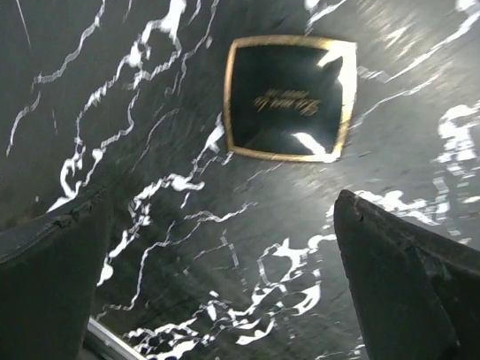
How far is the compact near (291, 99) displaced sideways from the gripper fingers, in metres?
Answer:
Right: 0.034 metres
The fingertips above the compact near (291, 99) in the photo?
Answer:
No
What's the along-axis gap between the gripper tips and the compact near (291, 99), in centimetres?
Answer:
6.3 centimetres
